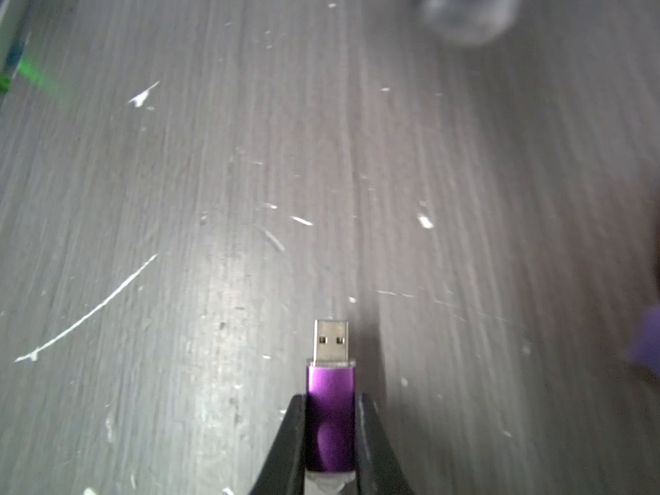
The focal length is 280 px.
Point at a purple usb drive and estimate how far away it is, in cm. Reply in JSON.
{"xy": [330, 370], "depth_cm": 9.1}
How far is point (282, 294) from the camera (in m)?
0.125
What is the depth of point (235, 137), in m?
0.151
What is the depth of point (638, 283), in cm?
10.9
